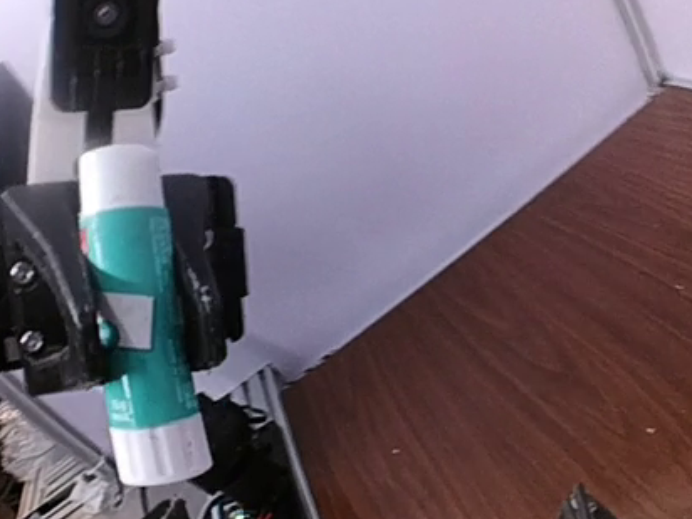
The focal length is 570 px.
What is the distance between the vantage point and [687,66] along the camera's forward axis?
68.4 cm

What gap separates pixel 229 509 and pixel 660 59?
855 mm

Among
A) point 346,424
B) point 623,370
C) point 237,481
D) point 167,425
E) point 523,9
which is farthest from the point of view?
point 523,9

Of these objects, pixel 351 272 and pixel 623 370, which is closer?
pixel 623 370

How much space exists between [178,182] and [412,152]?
1.832 feet

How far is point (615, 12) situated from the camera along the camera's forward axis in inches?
28.25

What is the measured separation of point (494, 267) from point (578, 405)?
0.238 m

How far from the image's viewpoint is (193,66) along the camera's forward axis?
59.5 cm

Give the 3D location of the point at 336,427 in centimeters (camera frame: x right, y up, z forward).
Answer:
(-1.1, -18.7, 61.7)

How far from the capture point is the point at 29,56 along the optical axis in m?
0.536

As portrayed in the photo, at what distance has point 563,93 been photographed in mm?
739

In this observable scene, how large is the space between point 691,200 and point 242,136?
509 mm

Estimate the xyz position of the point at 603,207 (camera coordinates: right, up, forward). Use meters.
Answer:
(0.302, 0.059, 0.620)

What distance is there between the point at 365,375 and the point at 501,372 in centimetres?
17.6

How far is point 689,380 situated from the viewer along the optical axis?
15.85 inches

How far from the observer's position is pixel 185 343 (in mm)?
129

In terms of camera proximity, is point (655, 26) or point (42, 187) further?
point (655, 26)

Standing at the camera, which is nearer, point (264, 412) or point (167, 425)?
point (167, 425)

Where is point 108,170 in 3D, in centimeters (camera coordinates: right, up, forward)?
(-5.7, 2.1, 12.8)

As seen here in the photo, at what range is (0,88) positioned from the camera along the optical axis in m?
0.217

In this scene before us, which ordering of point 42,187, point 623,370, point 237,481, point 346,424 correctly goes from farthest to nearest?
point 346,424, point 237,481, point 623,370, point 42,187

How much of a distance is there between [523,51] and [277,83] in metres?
0.331

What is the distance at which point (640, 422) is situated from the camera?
1.333 ft
